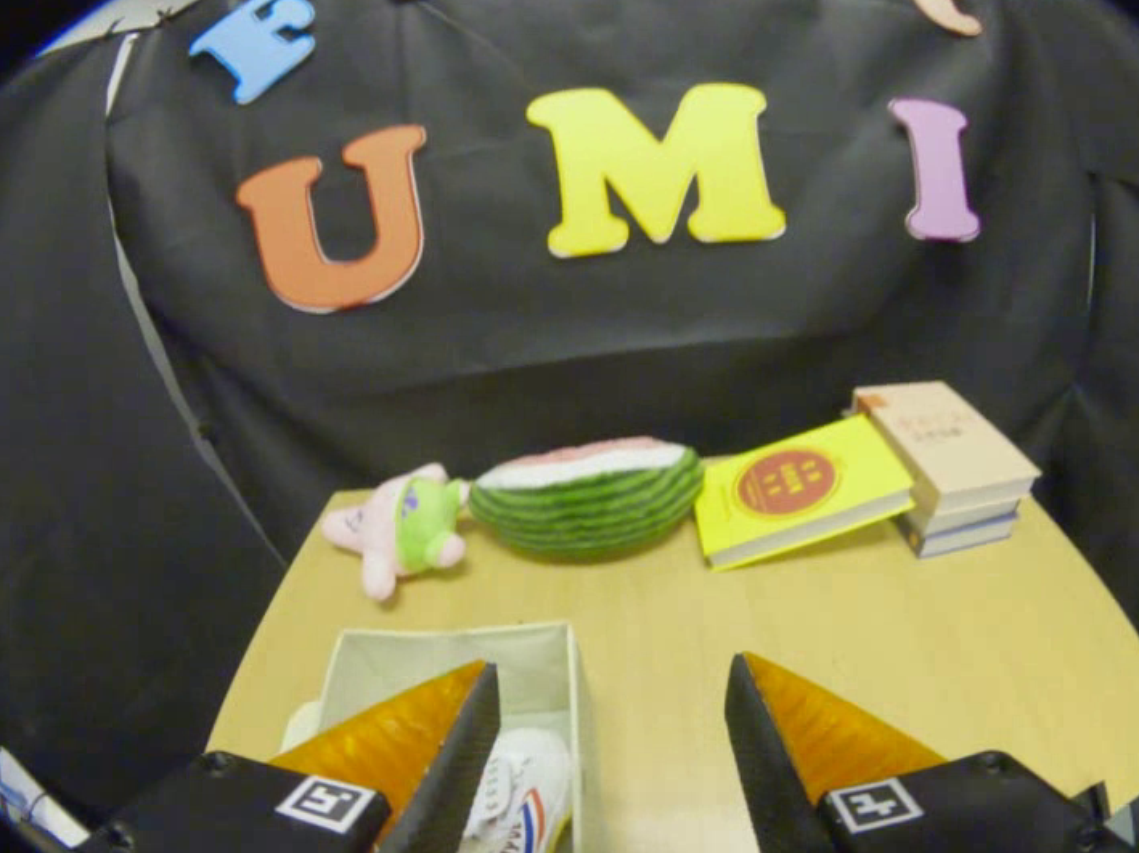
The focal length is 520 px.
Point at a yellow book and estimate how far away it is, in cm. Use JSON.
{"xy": [802, 487], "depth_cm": 63.4}
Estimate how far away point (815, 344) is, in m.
0.79
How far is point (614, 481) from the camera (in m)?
0.59
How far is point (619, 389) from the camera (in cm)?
81.1
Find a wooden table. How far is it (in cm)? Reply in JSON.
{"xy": [938, 651], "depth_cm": 45.9}
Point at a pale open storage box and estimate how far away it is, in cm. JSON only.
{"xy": [537, 651], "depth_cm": 36.7}
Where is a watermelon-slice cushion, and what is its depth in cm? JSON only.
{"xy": [588, 495], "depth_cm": 58.3}
